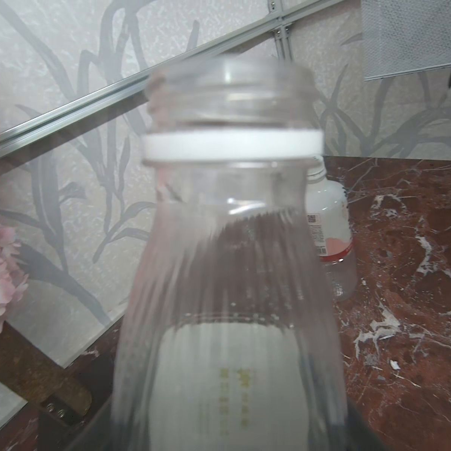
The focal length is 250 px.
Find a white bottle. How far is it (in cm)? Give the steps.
Position in the image: (326, 201)
Opposite edges: (311, 231), (349, 225)
Size in pixels = sqrt((349 - 311)^2 + (231 - 225)^2) = 38 px
Actual size: about 5.3 cm
Distance from the camera = focal length * actual size / size in pixels = 250 * 5.3 / 38 = 34.9 cm
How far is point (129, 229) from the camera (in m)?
0.60
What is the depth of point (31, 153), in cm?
45.4
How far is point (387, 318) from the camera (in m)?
0.38
